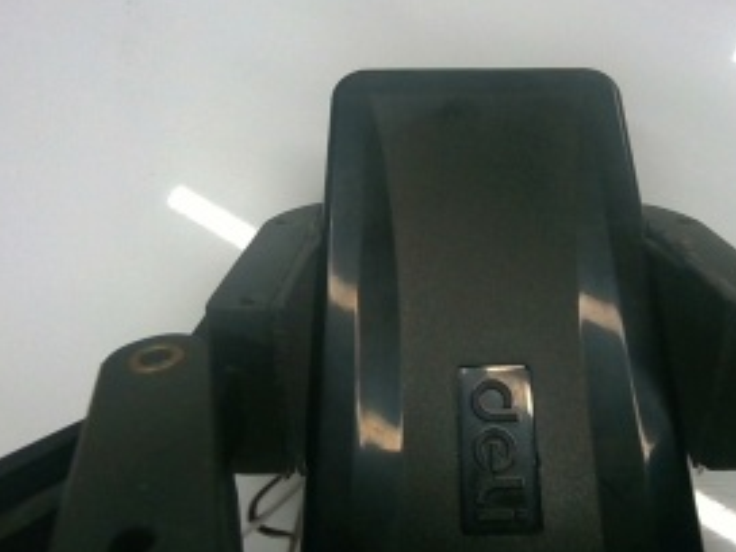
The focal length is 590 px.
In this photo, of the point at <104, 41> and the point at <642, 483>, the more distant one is the point at <104, 41>.
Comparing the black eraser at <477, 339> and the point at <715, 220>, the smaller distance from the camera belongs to the black eraser at <477, 339>.
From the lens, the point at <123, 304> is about 0.12 m away.
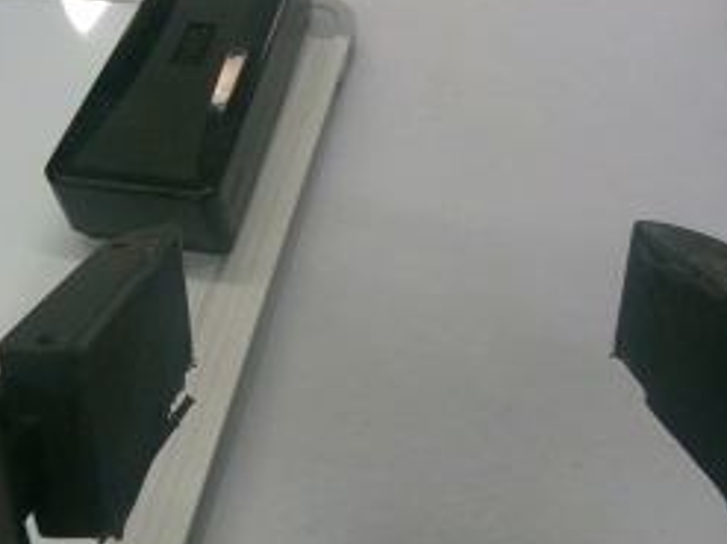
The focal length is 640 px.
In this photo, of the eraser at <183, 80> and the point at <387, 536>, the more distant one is the eraser at <183, 80>.
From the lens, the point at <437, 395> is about 0.18 m away.
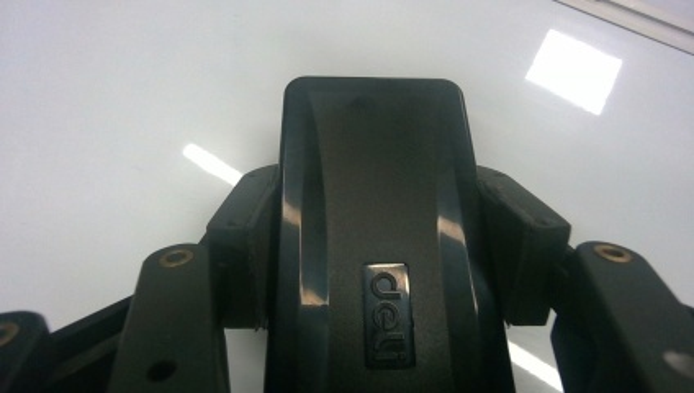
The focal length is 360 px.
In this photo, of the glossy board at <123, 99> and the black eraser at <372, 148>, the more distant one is the glossy board.
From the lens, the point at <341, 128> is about 0.08 m away.
